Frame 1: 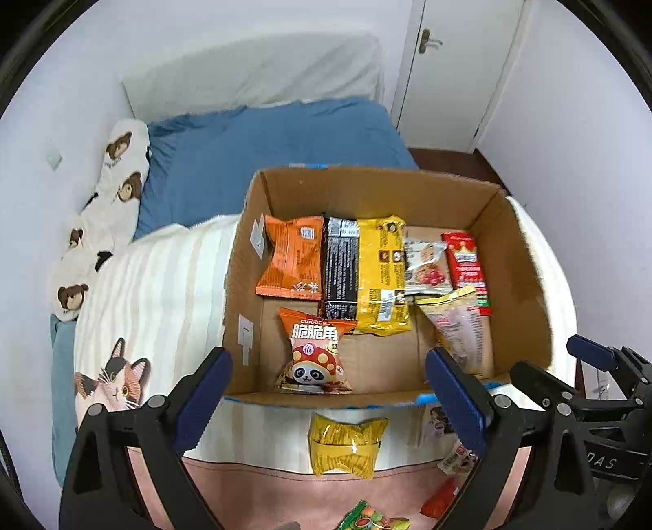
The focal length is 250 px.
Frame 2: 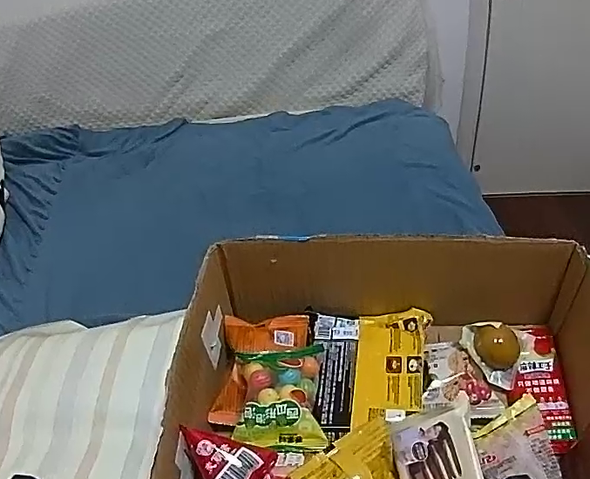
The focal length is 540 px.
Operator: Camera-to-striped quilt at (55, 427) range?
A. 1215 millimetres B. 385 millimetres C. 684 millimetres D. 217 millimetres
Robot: B
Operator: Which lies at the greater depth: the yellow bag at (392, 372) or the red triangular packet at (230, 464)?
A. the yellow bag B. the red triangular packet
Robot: A
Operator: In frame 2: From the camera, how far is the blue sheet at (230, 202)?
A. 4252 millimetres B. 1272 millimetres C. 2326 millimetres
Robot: B
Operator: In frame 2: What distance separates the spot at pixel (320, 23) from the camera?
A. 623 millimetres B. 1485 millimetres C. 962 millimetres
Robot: B
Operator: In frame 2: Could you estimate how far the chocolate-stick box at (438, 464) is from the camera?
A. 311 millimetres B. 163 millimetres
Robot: A
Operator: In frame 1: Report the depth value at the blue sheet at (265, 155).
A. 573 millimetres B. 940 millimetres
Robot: B
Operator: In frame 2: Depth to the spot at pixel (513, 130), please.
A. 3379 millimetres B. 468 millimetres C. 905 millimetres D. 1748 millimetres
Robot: D
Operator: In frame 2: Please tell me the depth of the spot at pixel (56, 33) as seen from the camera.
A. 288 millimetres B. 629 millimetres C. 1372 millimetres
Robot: C
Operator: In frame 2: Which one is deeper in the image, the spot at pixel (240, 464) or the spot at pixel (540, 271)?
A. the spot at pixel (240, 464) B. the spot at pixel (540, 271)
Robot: B
